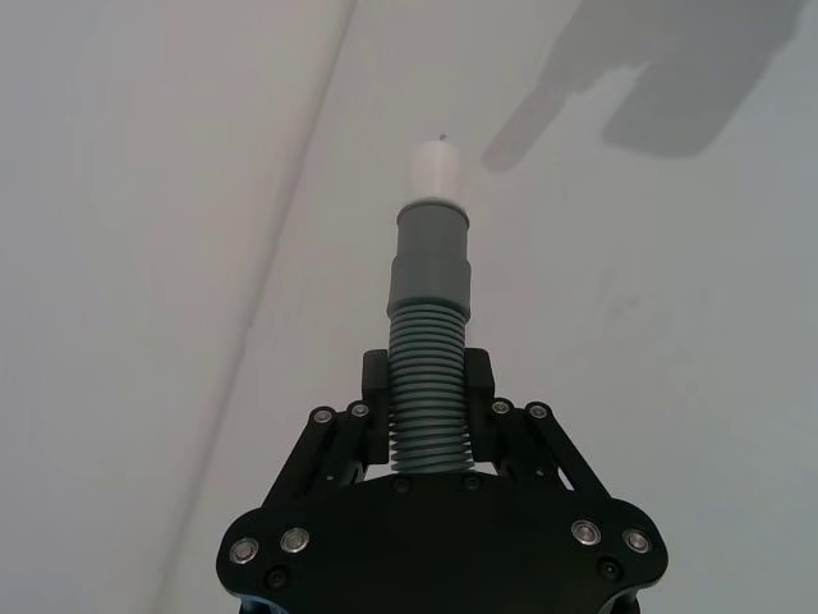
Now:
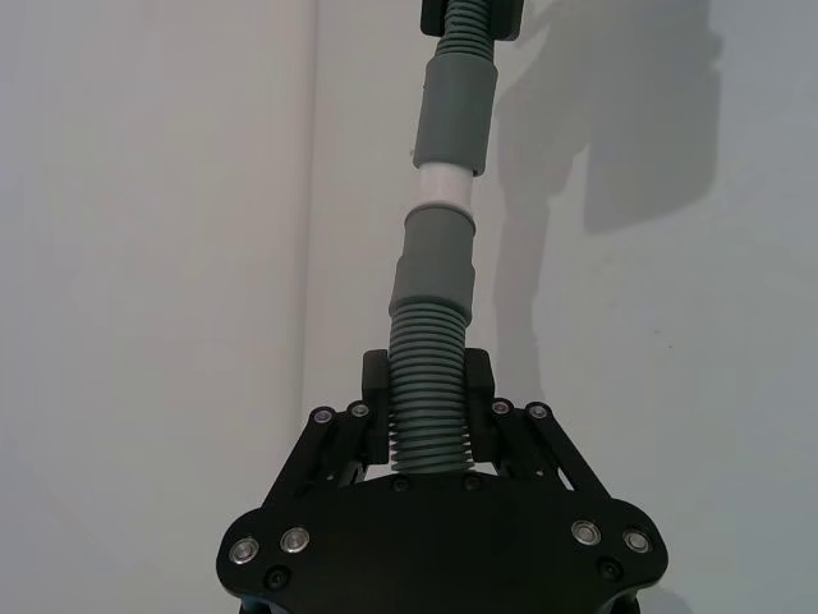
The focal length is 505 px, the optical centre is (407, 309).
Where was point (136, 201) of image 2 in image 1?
[140, 65]
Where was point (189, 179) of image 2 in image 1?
[203, 67]
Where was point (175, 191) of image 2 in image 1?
[185, 73]
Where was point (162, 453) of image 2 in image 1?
[78, 346]
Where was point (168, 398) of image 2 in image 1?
[104, 289]
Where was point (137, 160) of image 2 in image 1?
[155, 21]
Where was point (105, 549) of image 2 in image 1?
out of view
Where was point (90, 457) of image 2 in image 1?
out of view
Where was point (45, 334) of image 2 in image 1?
out of view
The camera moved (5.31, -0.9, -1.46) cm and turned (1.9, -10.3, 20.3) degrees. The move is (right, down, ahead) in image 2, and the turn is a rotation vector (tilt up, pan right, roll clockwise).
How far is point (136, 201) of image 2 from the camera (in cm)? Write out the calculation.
In image 1: (140, 65)
Lens distortion: small
With the camera's turn undone = (140, 65) rotated by (-1.9, 10.3, -20.3) degrees = (191, 186)
Disparity in x = 191 − 136 = 55 px
Pixels from centre = 191 − 407 = -216 px
Depth = (focal length × move right − pixels from centre × move ahead) ÷ disparity = (505 × 5.31 − (-216) × (-1.46)) ÷ 55 = (2681.55 − 315.36) ÷ 55 = 2366.19 ÷ 55 = 43.0 cm
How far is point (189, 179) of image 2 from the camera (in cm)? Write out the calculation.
In image 1: (203, 67)
Lens distortion: small
With the camera's turn undone = (203, 67) rotated by (-1.9, 10.3, -20.3) degrees = (241, 165)
Disparity in x = 241 − 189 = 52 px
Pixels from centre = 241 − 407 = -166 px
Depth = (focal length × move right − pixels from centre × move ahead) ÷ disparity = (505 × 5.31 − (-166) × (-1.46)) ÷ 52 = (2681.55 − 242.36) ÷ 52 = 2439.19 ÷ 52 = 46.9 cm
